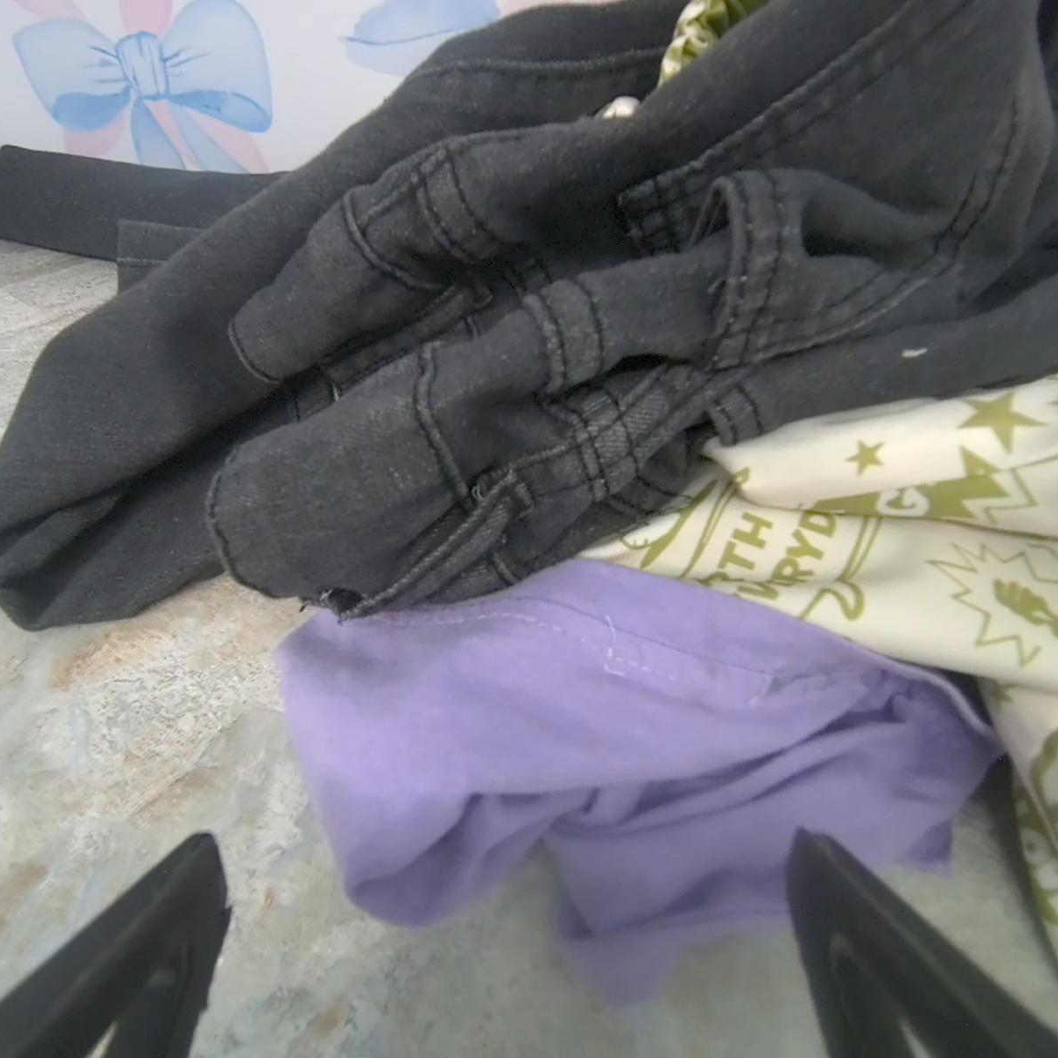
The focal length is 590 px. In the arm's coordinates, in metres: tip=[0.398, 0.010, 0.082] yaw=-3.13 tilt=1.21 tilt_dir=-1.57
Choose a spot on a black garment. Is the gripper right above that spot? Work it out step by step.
Black garment: pixel (526, 321)
Where the gripper would land: (497, 953)
Offset right in the image ≈ 0.004 m
Offset up in the image ≈ 0.079 m
Image right, in the arm's axes = (cos(yaw), sin(yaw)) = (cos(-3.13), sin(-3.13)) = (-1.000, -0.012)
Image up, in the arm's axes = (-sin(yaw), cos(yaw)) = (0.012, -1.000)
Move = offset right * image right + offset up * image up = 0.004 * (-1.000, -0.012) + 0.079 * (0.012, -1.000) = (-0.003, -0.079) m
Goal = tip + move = (0.398, 0.010) + (-0.003, -0.079) = (0.395, -0.069) m
Distance to move = sqrt((-0.003)^2 + (-0.079)^2) = 0.079 m
Lined up (within 0.02 m)? 0.079 >= 0.02, so no
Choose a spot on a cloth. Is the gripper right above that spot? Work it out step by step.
Cloth: pixel (608, 714)
Where the gripper would land: (497, 953)
Offset right in the image ≈ 0.022 m
Offset up in the image ≈ 0.030 m
Image right, in the arm's axes = (cos(yaw), sin(yaw)) = (cos(-3.13), sin(-3.13)) = (-1.000, -0.012)
Image up, in the arm's axes = (-sin(yaw), cos(yaw)) = (0.012, -1.000)
Move = offset right * image right + offset up * image up = 0.022 * (-1.000, -0.012) + 0.030 * (0.012, -1.000) = (-0.022, -0.030) m
Goal = tip + move = (0.398, 0.010) + (-0.022, -0.030) = (0.376, -0.020) m
Distance to move = sqrt((-0.022)^2 + (-0.030)^2) = 0.037 m
Lined up (within 0.02 m)? 0.037 >= 0.02, so no
